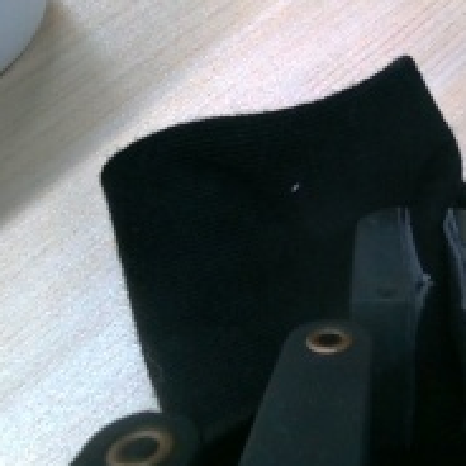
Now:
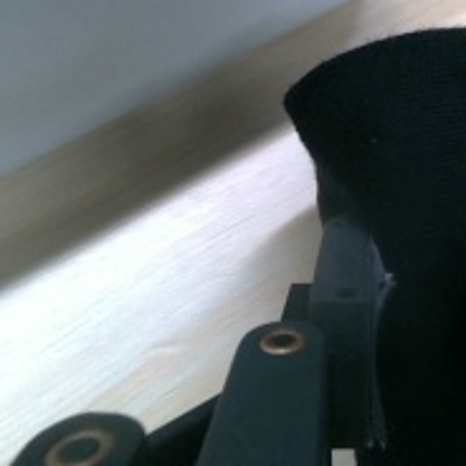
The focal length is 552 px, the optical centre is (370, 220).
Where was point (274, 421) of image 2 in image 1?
on the gripper
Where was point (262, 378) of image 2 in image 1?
on the gripper
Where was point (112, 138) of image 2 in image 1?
out of view
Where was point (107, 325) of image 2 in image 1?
out of view
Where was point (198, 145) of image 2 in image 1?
out of view
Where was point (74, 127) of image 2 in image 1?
out of view
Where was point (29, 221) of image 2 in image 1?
out of view
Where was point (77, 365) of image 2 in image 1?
out of view
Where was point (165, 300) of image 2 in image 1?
out of view
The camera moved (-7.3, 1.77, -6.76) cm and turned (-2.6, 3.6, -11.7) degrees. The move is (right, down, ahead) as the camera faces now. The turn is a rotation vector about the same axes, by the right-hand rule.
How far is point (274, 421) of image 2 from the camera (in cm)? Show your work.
Match in image 1: it moves with the camera, so can't triangulate
Estimated depth ≈ 5.6 cm
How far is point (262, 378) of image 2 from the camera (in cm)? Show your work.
Match in image 1: it moves with the camera, so can't triangulate
Estimated depth ≈ 6.3 cm
